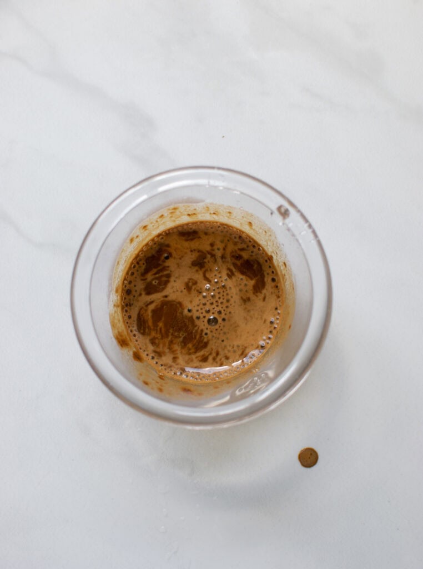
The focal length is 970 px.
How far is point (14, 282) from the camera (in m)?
0.339
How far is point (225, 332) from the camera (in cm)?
33.2
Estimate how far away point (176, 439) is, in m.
0.332
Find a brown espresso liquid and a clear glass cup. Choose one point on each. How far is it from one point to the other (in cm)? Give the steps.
Brown espresso liquid: at (202, 301), depth: about 33.4 cm
Clear glass cup: at (257, 376), depth: about 32.0 cm
Difference in the image plane: about 3.1 cm
Depth difference = 33.4 - 32.0 = 1.4 cm
Distance = sqrt(difference in the image plane^2 + depth difference^2) = sqrt(3.1^2 + 1.4^2) = 3.4 cm
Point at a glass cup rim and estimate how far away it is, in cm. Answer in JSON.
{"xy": [139, 394], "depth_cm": 31.2}
